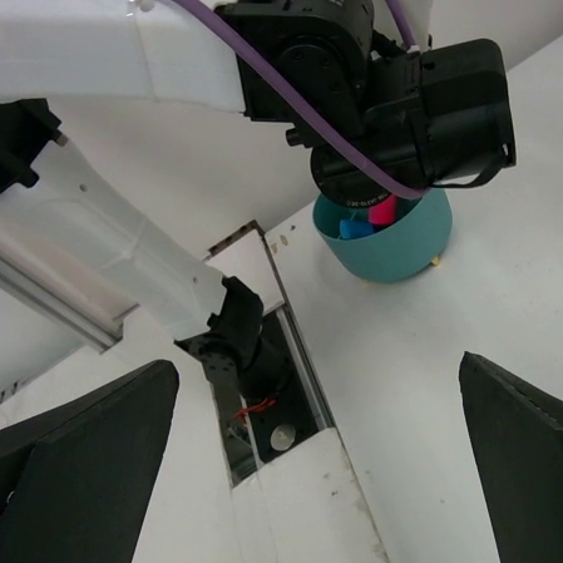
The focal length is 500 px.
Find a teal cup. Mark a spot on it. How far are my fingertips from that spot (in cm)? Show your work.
Where the fingertips would meet: pixel (317, 368), depth: about 14.9 cm
Teal cup: pixel (395, 253), depth: about 52.8 cm
Forward = object depth - fingertip depth = 52.8 - 14.9 = 37.9 cm
Right of the fingertips: about 7.0 cm
Down from the fingertips: about -7.3 cm
Straight-line distance = sqrt(forward^2 + right^2 + down^2) = sqrt(37.9^2 + 7.0^2 + (-7.3)^2) = 39.2 cm
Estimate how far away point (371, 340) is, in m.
0.551
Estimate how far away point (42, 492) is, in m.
0.082
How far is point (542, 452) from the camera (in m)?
0.090
